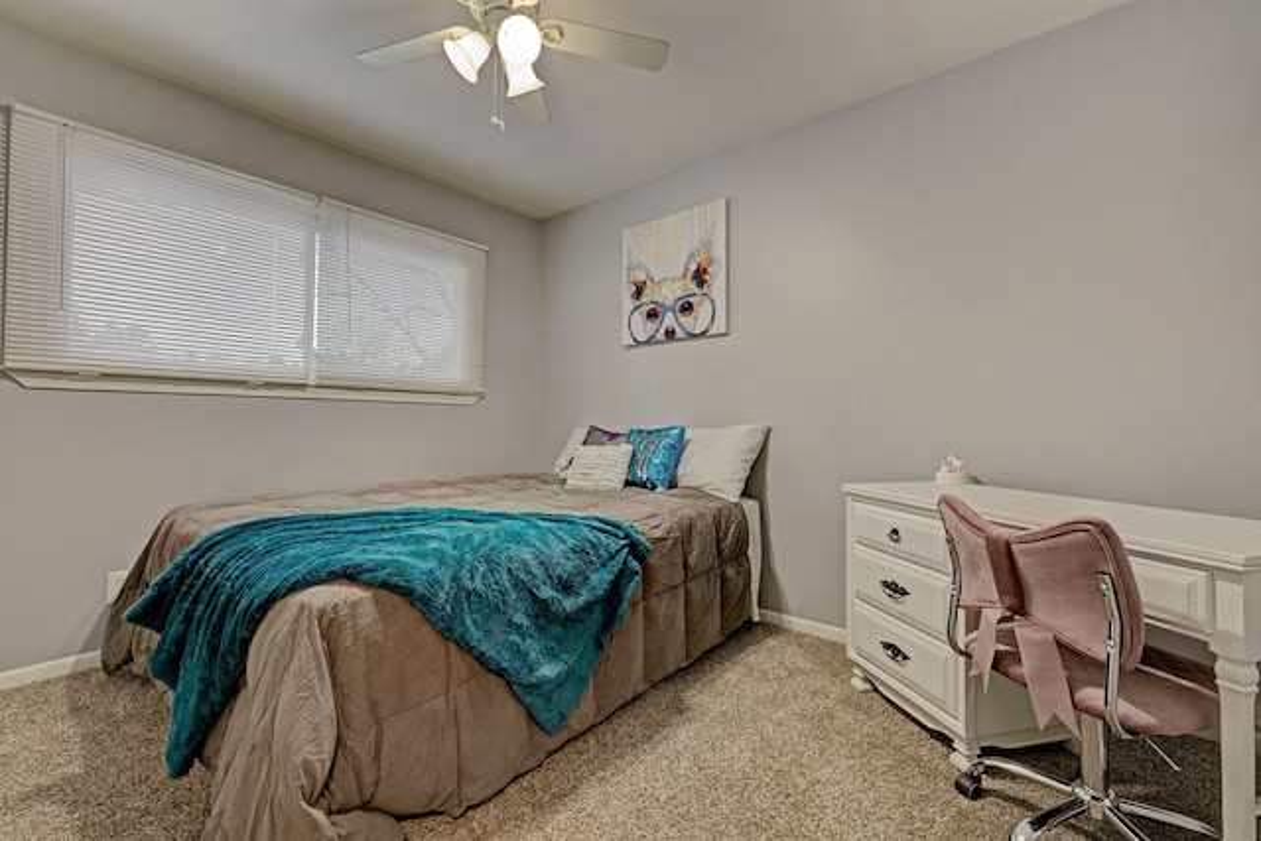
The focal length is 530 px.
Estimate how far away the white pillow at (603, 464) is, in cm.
291.6
